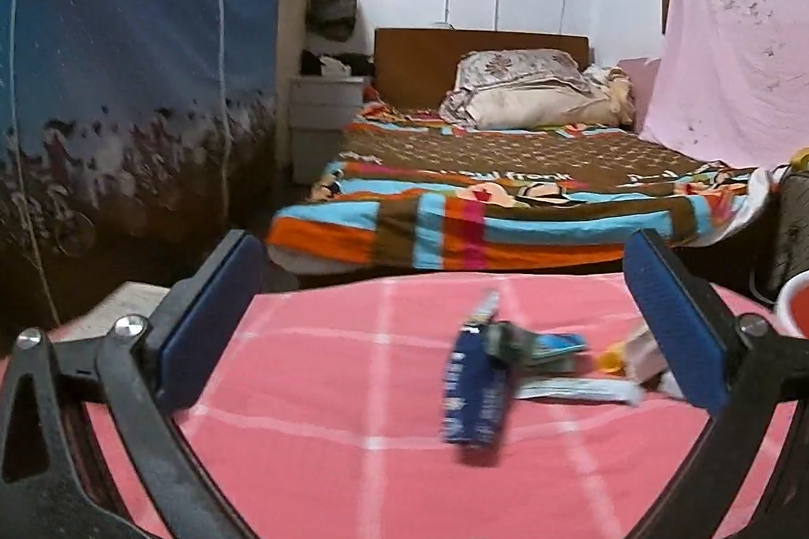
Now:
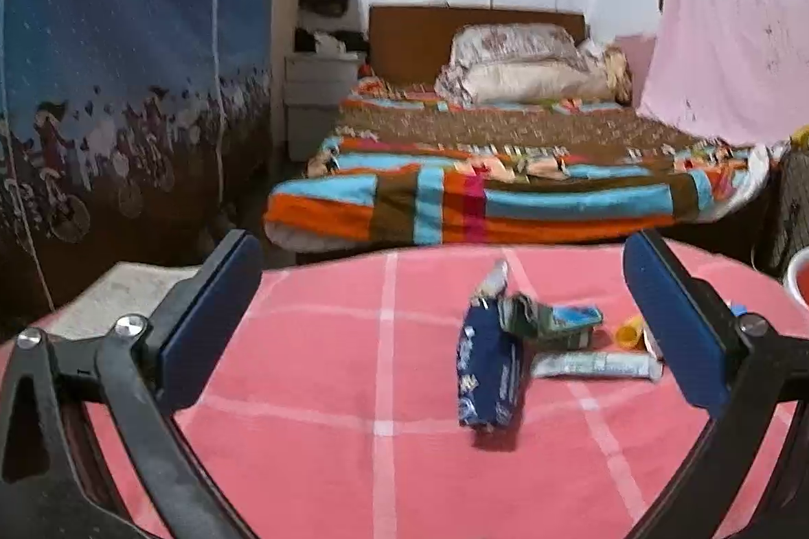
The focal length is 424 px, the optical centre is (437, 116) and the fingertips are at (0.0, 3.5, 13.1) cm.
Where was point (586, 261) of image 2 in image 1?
[575, 289]
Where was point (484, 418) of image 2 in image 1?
[469, 436]
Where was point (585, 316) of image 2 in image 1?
[569, 343]
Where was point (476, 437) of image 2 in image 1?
[460, 453]
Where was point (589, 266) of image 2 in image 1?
[578, 293]
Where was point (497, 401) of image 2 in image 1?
[479, 421]
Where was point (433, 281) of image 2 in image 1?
[426, 307]
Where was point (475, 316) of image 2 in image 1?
[464, 341]
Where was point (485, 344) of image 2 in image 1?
[472, 367]
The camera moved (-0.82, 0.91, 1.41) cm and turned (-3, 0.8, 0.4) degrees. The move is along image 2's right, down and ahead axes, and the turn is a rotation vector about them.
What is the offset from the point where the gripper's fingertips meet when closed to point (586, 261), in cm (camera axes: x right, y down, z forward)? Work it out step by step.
Match in image 1: (575, 289)
Lens distortion: too large to triangulate
Depth ≈ 33.0 cm
Right of the camera ≈ 12.7 cm
Down from the camera ≈ 12.4 cm
From the fingertips = (right, down, depth) - fingertips = (12.7, 12.4, 33.0) - (0.0, 3.5, 13.1) = (12.7, 8.9, 19.9) cm
Is that point where the fingertips would close? no
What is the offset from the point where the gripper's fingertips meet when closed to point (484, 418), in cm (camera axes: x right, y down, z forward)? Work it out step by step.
Match in image 1: (469, 436)
Lens distortion: too large to triangulate
Depth ≈ 15.7 cm
Right of the camera ≈ 2.2 cm
Down from the camera ≈ 13.8 cm
From the fingertips = (right, down, depth) - fingertips = (2.2, 13.8, 15.7) - (0.0, 3.5, 13.1) = (2.2, 10.3, 2.6) cm
Is that point where the fingertips would close? no
